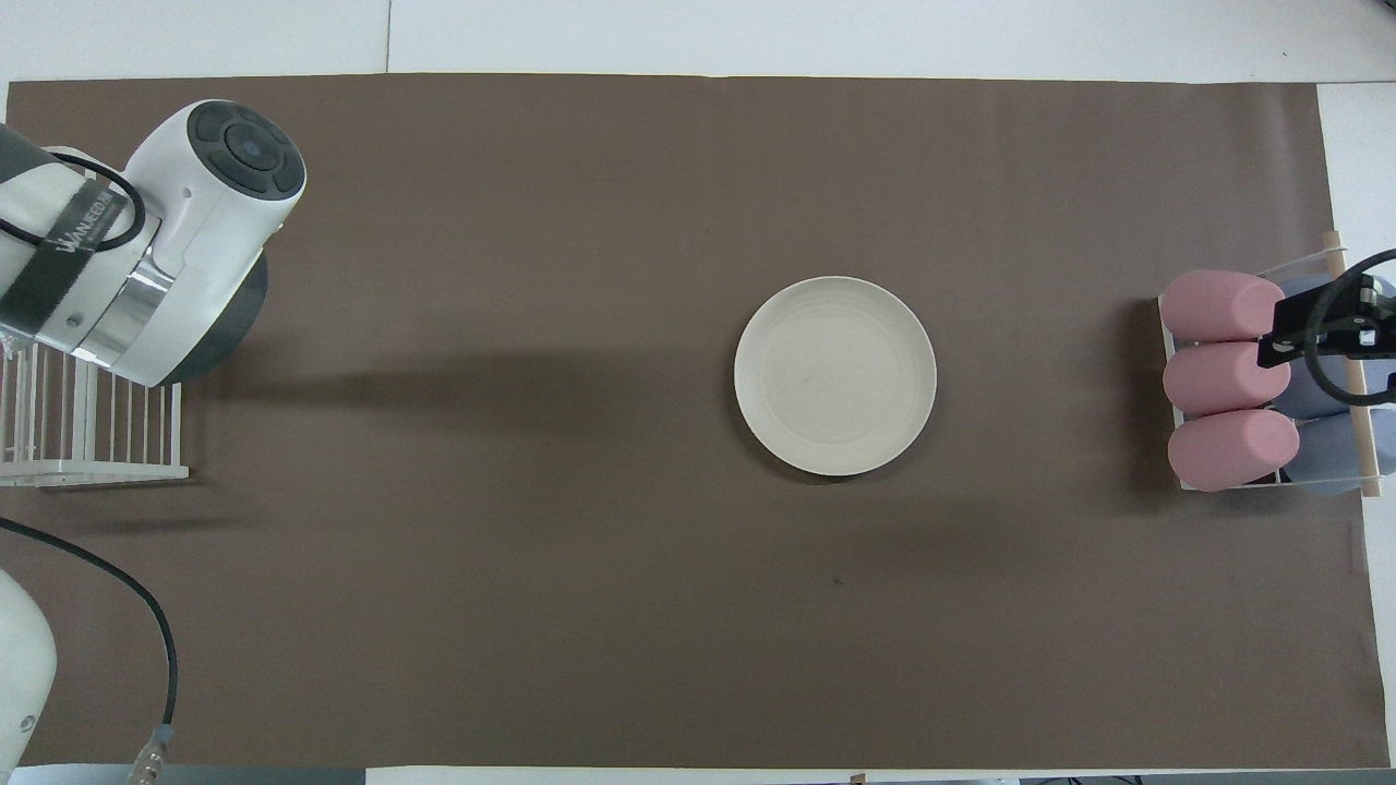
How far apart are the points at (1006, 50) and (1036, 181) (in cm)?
17.0
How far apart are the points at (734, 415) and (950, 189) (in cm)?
37.3
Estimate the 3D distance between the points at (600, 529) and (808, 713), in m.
0.304
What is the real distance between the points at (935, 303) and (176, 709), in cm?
95.1
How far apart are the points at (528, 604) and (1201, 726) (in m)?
0.750
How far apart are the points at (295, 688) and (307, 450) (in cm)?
25.8
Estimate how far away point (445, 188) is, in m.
0.886
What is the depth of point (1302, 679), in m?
0.816
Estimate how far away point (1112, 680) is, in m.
0.818
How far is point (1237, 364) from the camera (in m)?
0.706
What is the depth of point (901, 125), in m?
0.890
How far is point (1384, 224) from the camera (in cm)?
87.9
